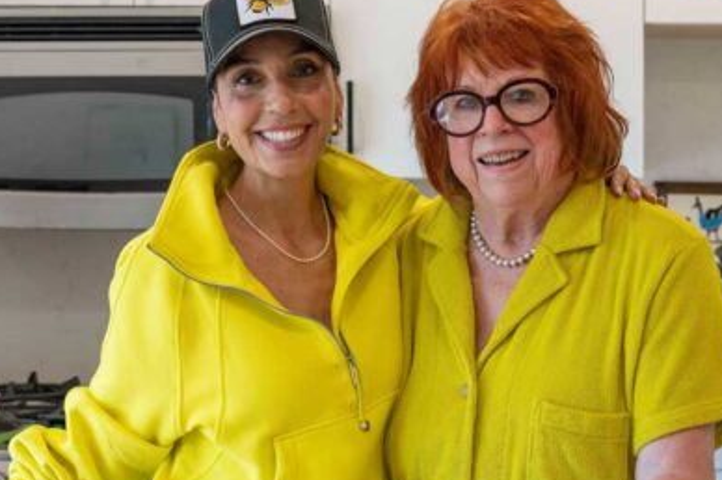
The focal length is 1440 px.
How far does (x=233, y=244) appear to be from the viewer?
171 centimetres

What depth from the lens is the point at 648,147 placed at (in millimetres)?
3251

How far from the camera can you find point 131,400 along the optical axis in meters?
1.62

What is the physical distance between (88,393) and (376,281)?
1.18 ft

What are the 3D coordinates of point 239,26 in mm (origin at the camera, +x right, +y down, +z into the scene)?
(-137, -240, 1631)

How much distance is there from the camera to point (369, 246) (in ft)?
5.61

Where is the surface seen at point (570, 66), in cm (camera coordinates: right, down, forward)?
(24, -20, 161)

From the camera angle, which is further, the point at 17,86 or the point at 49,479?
the point at 17,86

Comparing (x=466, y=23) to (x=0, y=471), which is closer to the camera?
(x=466, y=23)

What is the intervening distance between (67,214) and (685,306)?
169cm

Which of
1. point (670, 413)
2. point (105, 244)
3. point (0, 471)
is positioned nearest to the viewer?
point (670, 413)

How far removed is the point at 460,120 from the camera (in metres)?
1.62

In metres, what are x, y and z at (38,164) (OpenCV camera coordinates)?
(-0.65, -0.15, 2.94)

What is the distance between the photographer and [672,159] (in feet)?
10.7

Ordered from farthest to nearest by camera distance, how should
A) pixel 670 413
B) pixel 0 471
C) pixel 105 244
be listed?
pixel 105 244, pixel 0 471, pixel 670 413

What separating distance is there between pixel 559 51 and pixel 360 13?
1.36m

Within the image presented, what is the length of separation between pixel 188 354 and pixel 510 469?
38 cm

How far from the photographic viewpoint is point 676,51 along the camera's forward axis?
325 cm

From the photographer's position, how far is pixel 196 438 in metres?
1.64

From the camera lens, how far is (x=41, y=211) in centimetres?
294

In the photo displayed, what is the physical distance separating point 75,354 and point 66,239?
0.26m

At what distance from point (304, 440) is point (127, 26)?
1.53 meters
